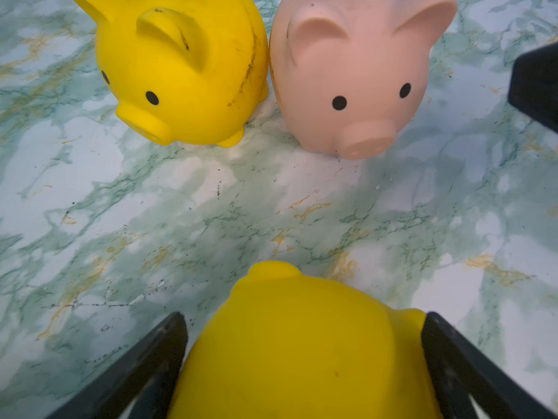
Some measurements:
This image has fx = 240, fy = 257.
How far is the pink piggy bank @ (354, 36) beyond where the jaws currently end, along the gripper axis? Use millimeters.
70mm
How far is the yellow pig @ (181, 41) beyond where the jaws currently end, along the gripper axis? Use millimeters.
73mm
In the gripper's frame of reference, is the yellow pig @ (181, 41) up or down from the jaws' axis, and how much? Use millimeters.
Up: 94mm
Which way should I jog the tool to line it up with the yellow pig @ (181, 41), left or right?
Left
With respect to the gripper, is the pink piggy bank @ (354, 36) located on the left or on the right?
Right
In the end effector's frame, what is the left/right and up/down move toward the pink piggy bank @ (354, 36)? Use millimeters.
Right: 26mm, up: 95mm
